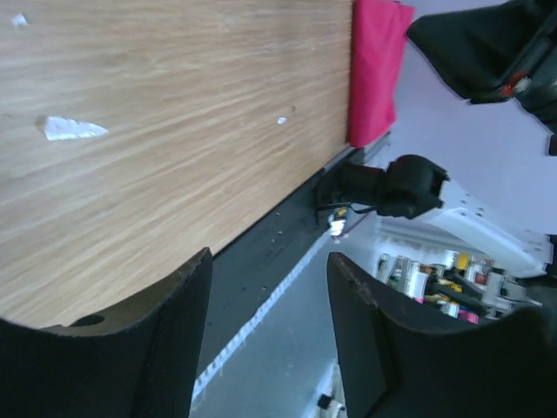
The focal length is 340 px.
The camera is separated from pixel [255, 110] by 33.3 centimeters.
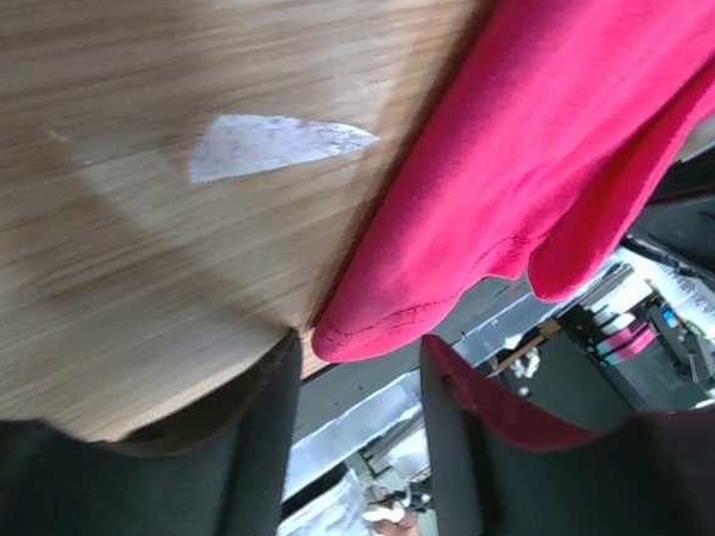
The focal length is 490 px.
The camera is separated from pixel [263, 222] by 8.7 centimeters.
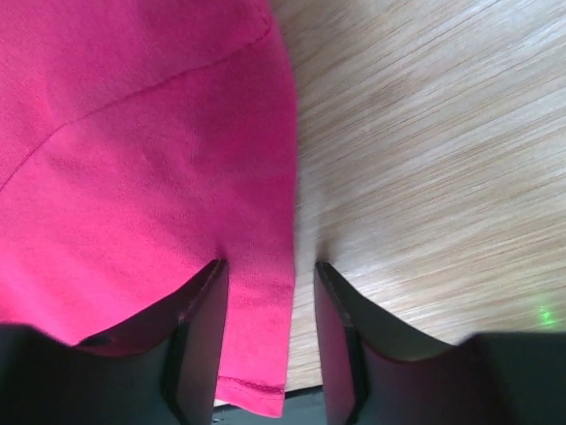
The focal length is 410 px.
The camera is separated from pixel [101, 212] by 13.8 centimeters.
